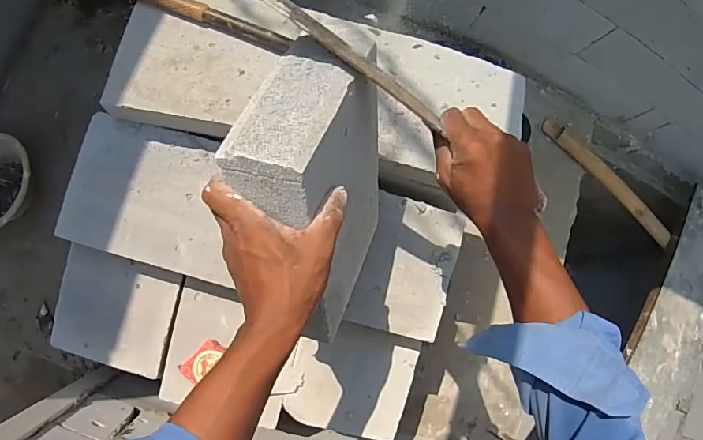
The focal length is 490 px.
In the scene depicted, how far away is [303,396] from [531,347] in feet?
1.541

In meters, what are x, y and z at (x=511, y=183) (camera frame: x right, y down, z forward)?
(0.147, -0.036, 0.429)

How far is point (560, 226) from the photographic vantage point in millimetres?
1338

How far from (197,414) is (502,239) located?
0.300 meters

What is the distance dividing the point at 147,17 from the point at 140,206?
10.87 inches

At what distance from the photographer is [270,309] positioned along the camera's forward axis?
1.186 ft

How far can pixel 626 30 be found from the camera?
3.187 feet

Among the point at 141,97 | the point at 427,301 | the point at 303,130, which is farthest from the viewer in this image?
the point at 427,301

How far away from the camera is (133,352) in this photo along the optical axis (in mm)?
692

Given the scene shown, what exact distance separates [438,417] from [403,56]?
943 mm

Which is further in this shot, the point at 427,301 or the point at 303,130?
the point at 427,301

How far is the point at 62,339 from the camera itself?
673 mm

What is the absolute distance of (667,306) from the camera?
1.235 m

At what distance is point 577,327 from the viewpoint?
356mm

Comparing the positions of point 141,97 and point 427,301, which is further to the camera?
point 427,301

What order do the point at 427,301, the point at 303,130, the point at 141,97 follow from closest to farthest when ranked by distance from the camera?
the point at 303,130 < the point at 141,97 < the point at 427,301

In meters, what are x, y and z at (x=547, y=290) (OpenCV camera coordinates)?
(0.171, 0.058, 0.394)

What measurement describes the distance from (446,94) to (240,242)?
1.395ft

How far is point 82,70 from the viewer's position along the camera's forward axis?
114.3cm

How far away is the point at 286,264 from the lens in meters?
0.372

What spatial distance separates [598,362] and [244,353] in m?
0.274

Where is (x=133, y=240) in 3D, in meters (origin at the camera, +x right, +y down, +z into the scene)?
(-0.312, 0.024, 0.648)
